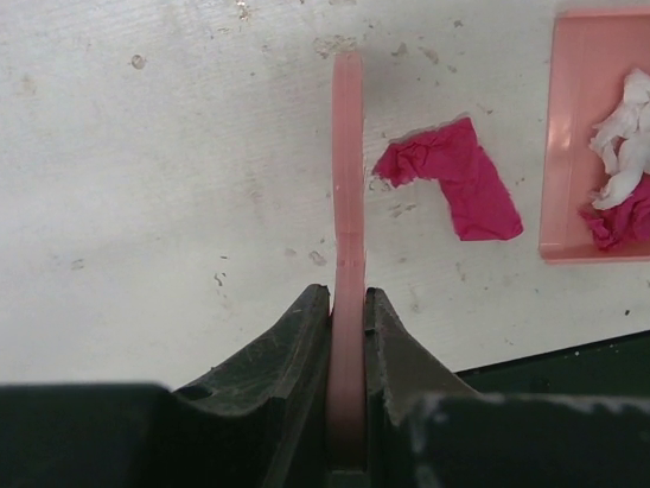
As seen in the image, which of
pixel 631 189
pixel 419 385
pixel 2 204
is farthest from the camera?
pixel 2 204

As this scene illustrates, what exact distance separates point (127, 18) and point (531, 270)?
27.1 cm

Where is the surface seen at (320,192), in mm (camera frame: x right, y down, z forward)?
(-2, -30, 300)

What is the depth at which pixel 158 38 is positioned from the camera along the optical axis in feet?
0.873

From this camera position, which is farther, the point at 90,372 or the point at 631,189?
the point at 90,372

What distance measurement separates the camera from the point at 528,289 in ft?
1.066

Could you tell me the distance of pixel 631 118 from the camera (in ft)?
0.883

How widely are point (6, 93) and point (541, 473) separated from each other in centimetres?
32.0

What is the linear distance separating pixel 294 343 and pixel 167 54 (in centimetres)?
22.1

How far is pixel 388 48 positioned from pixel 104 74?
0.148 meters

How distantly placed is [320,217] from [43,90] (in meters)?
0.161

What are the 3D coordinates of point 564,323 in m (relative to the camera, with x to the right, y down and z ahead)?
(0.162, 0.054, 0.336)

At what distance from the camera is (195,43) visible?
26.6cm

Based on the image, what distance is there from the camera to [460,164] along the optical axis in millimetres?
278

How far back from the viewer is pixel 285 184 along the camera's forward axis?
29.7cm

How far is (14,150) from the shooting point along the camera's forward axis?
0.291 metres

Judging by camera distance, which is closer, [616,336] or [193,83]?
[193,83]

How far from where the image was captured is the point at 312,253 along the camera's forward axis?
31.5 cm

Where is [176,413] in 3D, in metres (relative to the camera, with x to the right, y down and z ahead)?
(-0.010, 0.012, 0.037)

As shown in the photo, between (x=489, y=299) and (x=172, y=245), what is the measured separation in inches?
7.93

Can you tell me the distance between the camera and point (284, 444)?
0.061 m

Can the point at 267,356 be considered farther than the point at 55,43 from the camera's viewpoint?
No

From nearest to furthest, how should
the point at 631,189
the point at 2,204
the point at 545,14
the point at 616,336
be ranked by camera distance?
the point at 545,14
the point at 631,189
the point at 2,204
the point at 616,336
